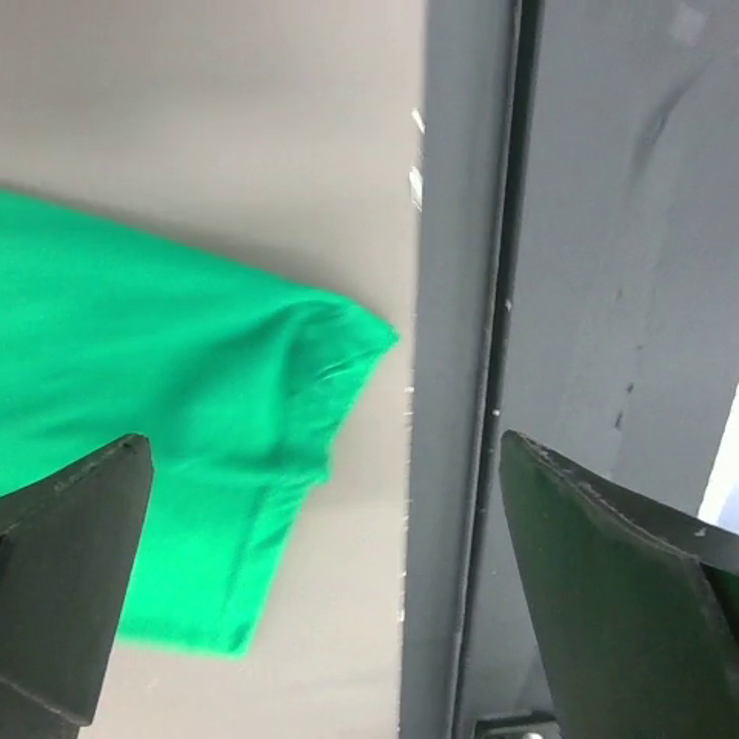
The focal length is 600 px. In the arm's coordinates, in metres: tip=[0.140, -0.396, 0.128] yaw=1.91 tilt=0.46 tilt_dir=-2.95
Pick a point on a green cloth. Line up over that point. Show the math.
Green cloth: pixel (5, 331)
Spot straight below the gripper: (306, 311)
Error right in the image ≈ -0.122 m
Error up in the image ≈ -0.004 m
Image right, in the arm's axes = (cos(yaw), sin(yaw)) = (cos(1.91), sin(1.91)) = (-0.333, 0.943)
Image up, in the arm's axes = (-sin(yaw), cos(yaw)) = (-0.943, -0.333)
Move = error right × image right + error up × image up = -0.122 × (-0.333, 0.943) + (-0.004) × (-0.943, -0.333) = (0.044, -0.114) m
Goal = tip + move = (0.140, -0.396) + (0.044, -0.114) = (0.184, -0.510) m
Length of the move = √(0.044² + (-0.114)²) = 0.122 m
Already lined up (within 0.02 m)? 0.122 ≥ 0.02, so no
